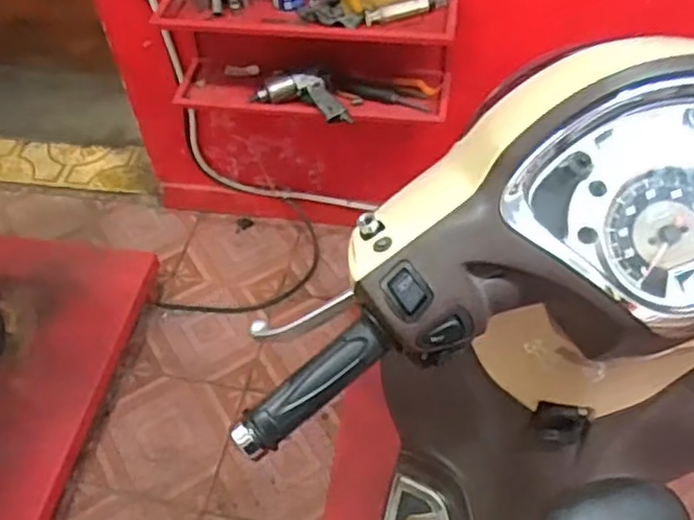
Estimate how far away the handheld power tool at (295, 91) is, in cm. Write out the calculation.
Edges: (253, 94), (352, 121)
Real span across the line of sight ≈ 22.2 cm
Apparent span = sqrt((352 - 253)^2 + (121 - 94)^2) = 103 px
Focal length ≈ 690 px
Distance from the camera = focal length * real span / apparent span = 690 * 22.2 / 103 = 148.7 cm
